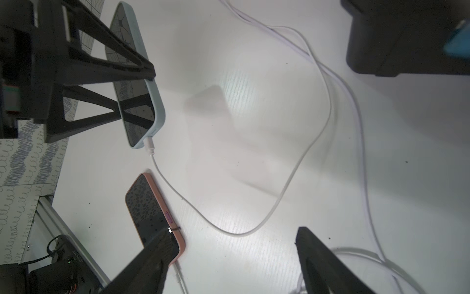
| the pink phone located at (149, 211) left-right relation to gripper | left |
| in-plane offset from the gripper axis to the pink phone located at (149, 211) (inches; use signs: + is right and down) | -5.7, 5.3 |
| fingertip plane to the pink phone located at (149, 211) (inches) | 5.6 |
